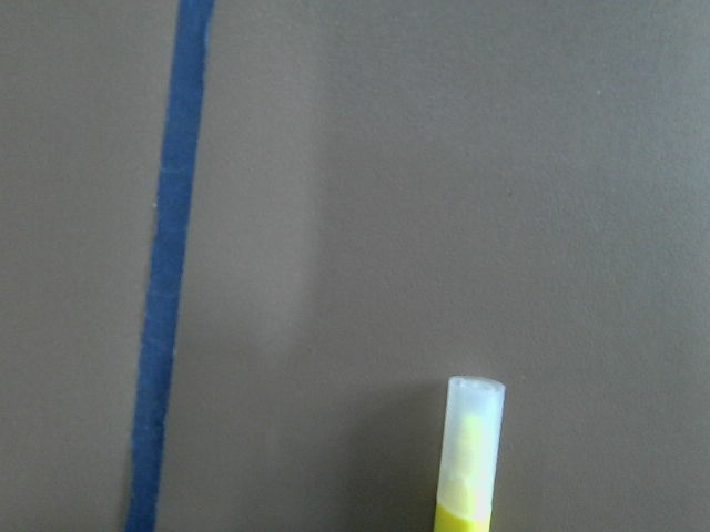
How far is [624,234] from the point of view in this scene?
0.15 m

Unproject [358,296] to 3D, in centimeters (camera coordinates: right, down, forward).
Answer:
(0.1, 0.9, 15.1)

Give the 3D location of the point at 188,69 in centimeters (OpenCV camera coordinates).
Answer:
(-4.8, -5.6, 14.7)

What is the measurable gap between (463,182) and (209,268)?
0.08 m

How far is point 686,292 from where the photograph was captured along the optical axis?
15.0 centimetres

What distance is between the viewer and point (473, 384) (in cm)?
14.7

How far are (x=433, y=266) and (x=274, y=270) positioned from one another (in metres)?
0.05

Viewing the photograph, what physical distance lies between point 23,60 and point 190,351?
9.7cm

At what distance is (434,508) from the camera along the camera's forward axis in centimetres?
15.5

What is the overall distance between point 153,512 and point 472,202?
0.13 m

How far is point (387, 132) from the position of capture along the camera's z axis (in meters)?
0.15

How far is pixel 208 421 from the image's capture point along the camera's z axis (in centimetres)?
15.3

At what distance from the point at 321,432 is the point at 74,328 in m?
0.08

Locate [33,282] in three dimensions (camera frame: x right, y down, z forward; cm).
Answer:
(-9.5, 0.5, 15.1)

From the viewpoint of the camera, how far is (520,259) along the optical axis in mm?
150

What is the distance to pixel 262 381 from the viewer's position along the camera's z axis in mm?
152

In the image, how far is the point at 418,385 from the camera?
0.15 metres

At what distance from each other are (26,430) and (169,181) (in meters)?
0.09
